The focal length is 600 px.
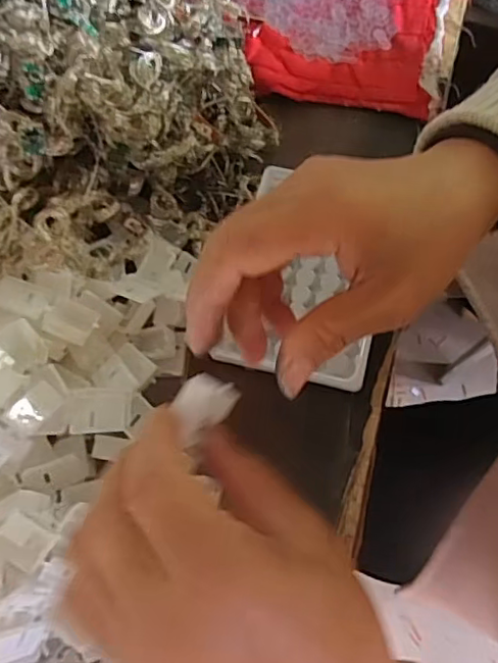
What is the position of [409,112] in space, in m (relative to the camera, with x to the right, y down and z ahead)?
(0.117, -0.160, 0.401)

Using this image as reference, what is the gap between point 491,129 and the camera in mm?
249

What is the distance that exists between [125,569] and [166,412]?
5.9 centimetres

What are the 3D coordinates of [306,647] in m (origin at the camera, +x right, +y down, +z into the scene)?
(0.021, 0.096, 0.205)

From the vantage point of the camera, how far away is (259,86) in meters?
0.413

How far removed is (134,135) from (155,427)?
193 millimetres

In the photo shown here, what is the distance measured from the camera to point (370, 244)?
22.1 centimetres

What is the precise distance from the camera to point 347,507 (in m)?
0.349

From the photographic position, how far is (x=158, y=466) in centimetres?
21.4

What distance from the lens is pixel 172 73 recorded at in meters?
0.359

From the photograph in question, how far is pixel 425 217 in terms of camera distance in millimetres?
226

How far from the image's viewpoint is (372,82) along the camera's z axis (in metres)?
0.412

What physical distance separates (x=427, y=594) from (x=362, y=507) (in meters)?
0.192

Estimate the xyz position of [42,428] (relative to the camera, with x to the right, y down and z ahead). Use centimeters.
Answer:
(-10.4, 4.6, 34.7)

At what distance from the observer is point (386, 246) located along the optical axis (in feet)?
0.734
